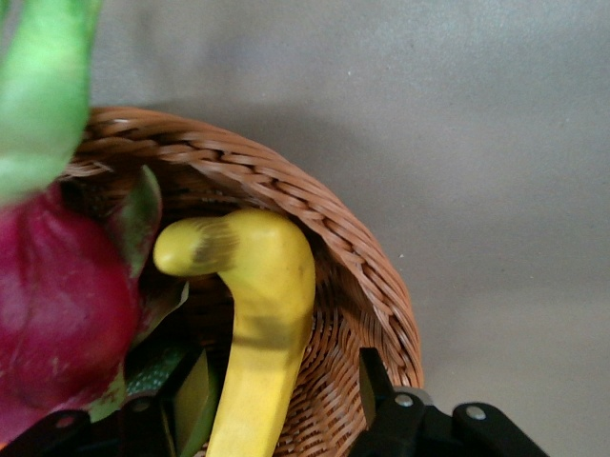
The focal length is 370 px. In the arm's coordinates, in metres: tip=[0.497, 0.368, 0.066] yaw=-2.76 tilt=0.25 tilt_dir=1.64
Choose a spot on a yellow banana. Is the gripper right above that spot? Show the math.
Yellow banana: pixel (259, 252)
Going straight down, the gripper lands at: (284, 358)
Error right in the image ≈ -0.005 m
Error up in the image ≈ 0.057 m
Image right, in the arm's axes = (cos(yaw), sin(yaw)) = (cos(-2.76), sin(-2.76)) = (-0.928, -0.372)
Image up, in the arm's axes = (-sin(yaw), cos(yaw)) = (0.372, -0.928)
Move = error right × image right + error up × image up = -0.005 × (-0.928, -0.372) + 0.057 × (0.372, -0.928) = (0.026, -0.051) m
Goal = tip + move = (0.497, 0.368) + (0.026, -0.051) = (0.523, 0.317) m
Distance to move = √(0.026² + (-0.051)²) = 0.057 m
Lined up (within 0.02 m)? 0.057 ≥ 0.02, so no
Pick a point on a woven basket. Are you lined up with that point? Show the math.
Woven basket: pixel (213, 171)
Going straight down, the gripper lands at: (284, 358)
Error right in the image ≈ -0.026 m
Error up in the image ≈ 0.084 m
Image right, in the arm's axes = (cos(yaw), sin(yaw)) = (cos(-2.76), sin(-2.76)) = (-0.928, -0.372)
Image up, in the arm's axes = (-sin(yaw), cos(yaw)) = (0.372, -0.928)
Move = error right × image right + error up × image up = -0.026 × (-0.928, -0.372) + 0.084 × (0.372, -0.928) = (0.055, -0.068) m
Goal = tip + move = (0.497, 0.368) + (0.055, -0.068) = (0.552, 0.300) m
Distance to move = √(0.055² + (-0.068)²) = 0.087 m
Lined up (within 0.02 m)? 0.087 ≥ 0.02, so no
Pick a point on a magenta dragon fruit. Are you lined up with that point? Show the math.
Magenta dragon fruit: pixel (74, 309)
Going straight down, the gripper lands at: (284, 358)
Error right in the image ≈ -0.068 m
Error up in the image ≈ 0.043 m
Image right, in the arm's axes = (cos(yaw), sin(yaw)) = (cos(-2.76), sin(-2.76)) = (-0.928, -0.372)
Image up, in the arm's axes = (-sin(yaw), cos(yaw)) = (0.372, -0.928)
Move = error right × image right + error up × image up = -0.068 × (-0.928, -0.372) + 0.043 × (0.372, -0.928) = (0.079, -0.015) m
Goal = tip + move = (0.497, 0.368) + (0.079, -0.015) = (0.576, 0.353) m
Distance to move = √(0.079² + (-0.015)²) = 0.080 m
Lined up (within 0.02 m)? 0.080 ≥ 0.02, so no
